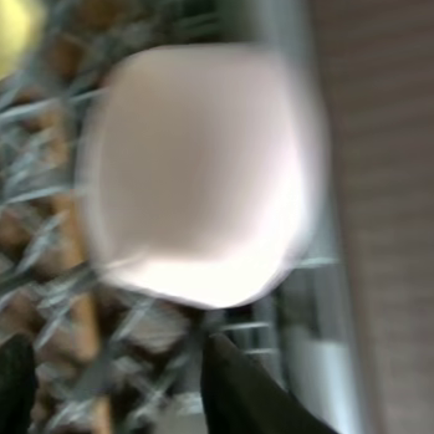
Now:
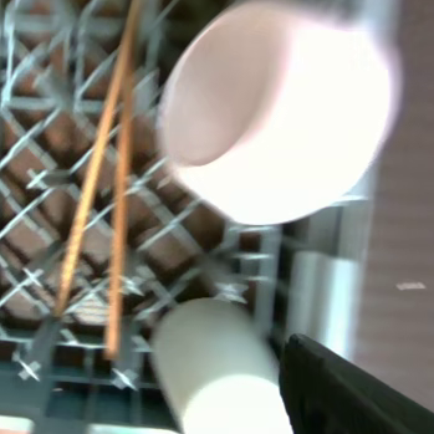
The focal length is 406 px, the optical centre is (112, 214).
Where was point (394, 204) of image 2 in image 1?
[408, 225]
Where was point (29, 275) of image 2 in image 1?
hidden
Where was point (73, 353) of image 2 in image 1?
out of view
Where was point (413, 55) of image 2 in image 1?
[378, 48]
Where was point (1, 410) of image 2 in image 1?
out of view
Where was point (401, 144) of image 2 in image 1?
[395, 153]
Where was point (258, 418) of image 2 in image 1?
out of view
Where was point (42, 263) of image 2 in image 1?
hidden
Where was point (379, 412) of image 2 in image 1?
on the gripper
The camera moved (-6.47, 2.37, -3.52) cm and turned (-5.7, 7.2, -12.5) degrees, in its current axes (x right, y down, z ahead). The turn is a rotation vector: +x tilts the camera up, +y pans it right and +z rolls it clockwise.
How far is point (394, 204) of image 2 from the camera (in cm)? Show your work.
Match in image 1: (408, 225)
Lens distortion: too large to triangulate
Depth ≈ 29.2 cm
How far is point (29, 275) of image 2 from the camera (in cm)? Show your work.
Match in image 1: hidden, so can't triangulate
Depth ≈ 30.2 cm
